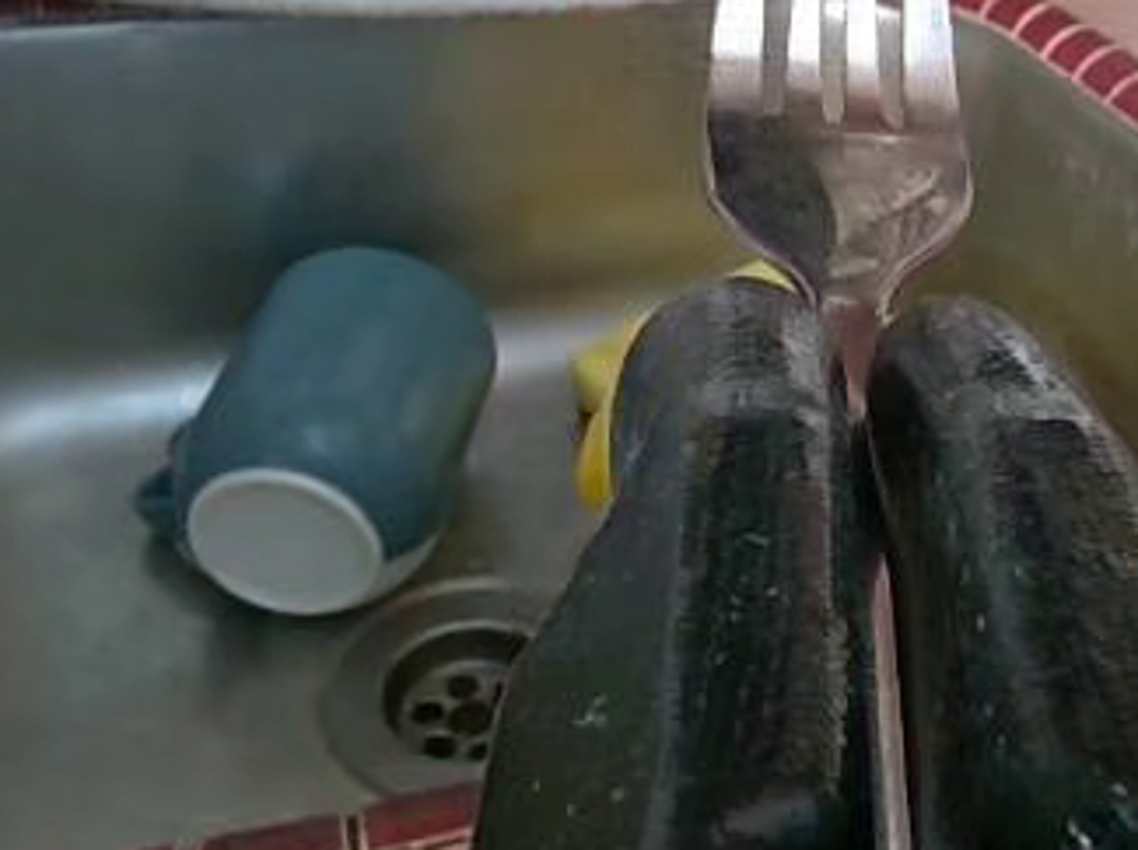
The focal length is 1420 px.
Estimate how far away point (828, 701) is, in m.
0.060
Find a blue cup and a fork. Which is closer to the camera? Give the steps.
Blue cup: pixel (302, 487), depth ≈ 37.9 cm
Fork: pixel (831, 155), depth ≈ 12.8 cm
Depths: 12.8 < 37.9
Closer: fork
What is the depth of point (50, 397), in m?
0.451
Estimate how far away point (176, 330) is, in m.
0.464
